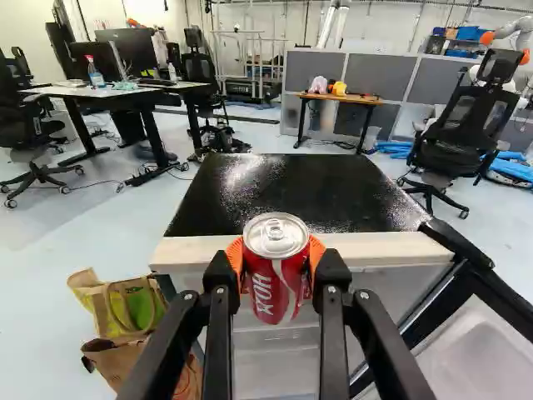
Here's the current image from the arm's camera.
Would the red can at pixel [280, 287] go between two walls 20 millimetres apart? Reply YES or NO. NO
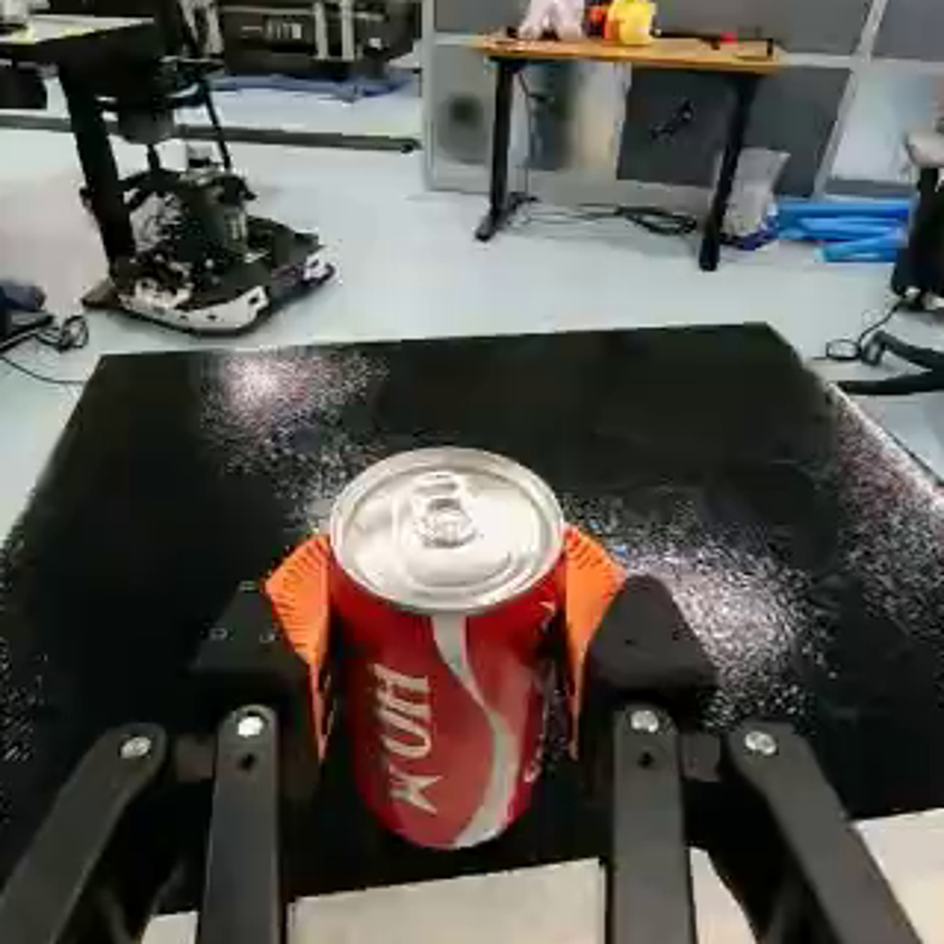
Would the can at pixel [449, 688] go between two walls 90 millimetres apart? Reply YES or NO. YES
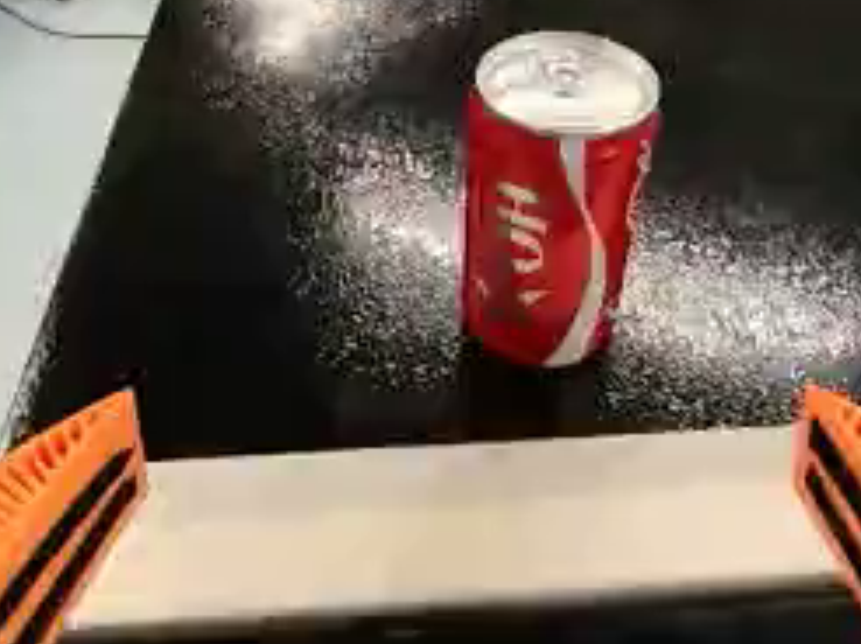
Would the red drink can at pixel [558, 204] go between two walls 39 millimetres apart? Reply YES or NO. NO
